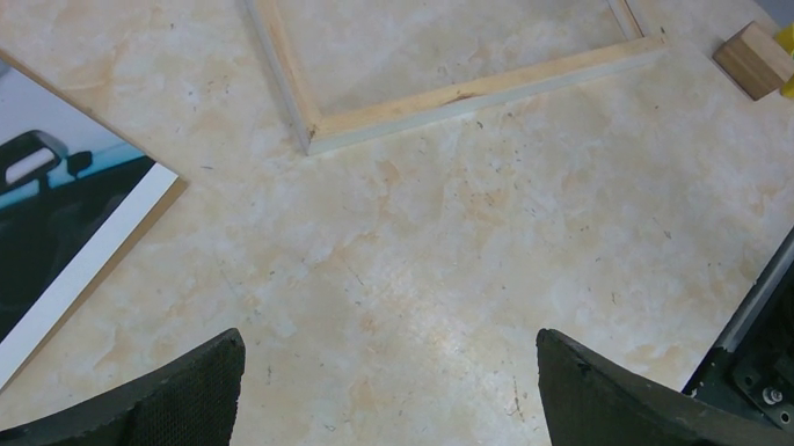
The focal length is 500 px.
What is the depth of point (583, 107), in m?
0.423
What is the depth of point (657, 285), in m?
0.401
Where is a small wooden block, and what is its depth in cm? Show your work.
Position in the image: (752, 57)
Opposite edges: (731, 37), (780, 86)
Size in the image = √((780 - 731)² + (86 - 37)²) = 69 px
Physical size ≈ 6.3 cm
Depth = focal length × physical size / size in the image = 500 × 6.3 / 69 = 45.7 cm
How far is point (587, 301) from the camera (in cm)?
38.3
